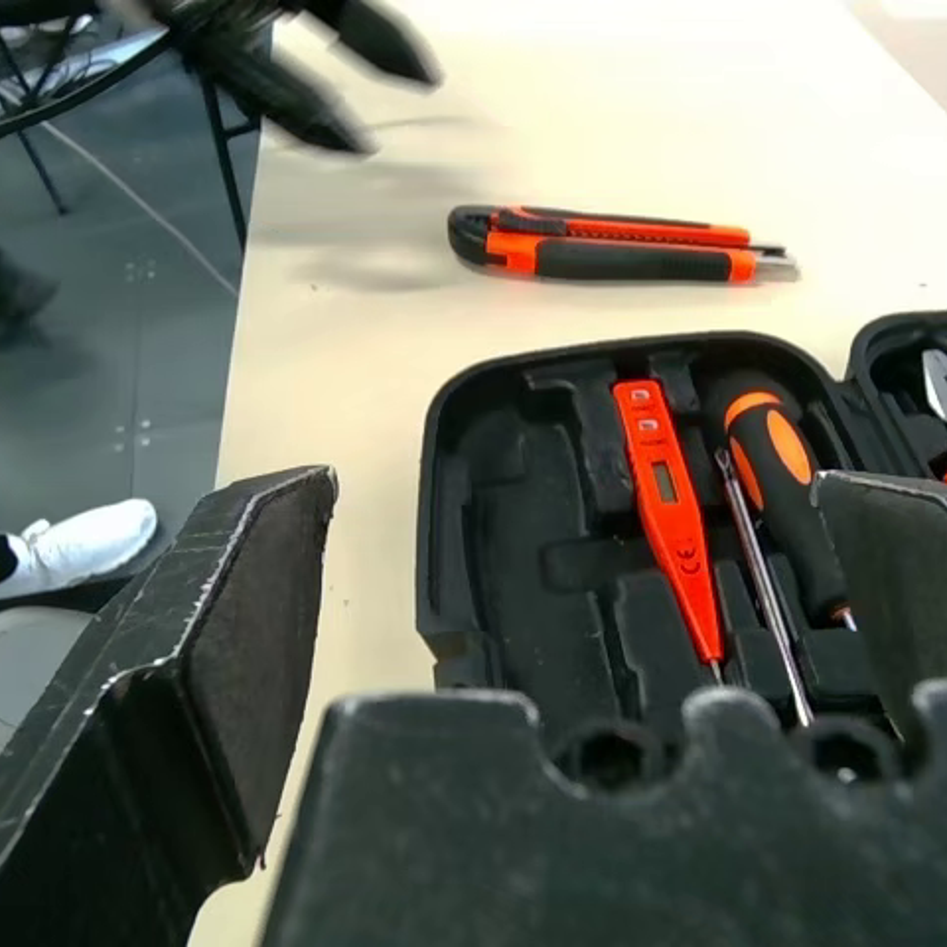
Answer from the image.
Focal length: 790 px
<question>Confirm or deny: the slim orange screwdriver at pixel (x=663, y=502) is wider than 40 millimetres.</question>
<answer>No</answer>
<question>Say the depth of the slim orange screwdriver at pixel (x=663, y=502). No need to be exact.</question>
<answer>245 millimetres</answer>
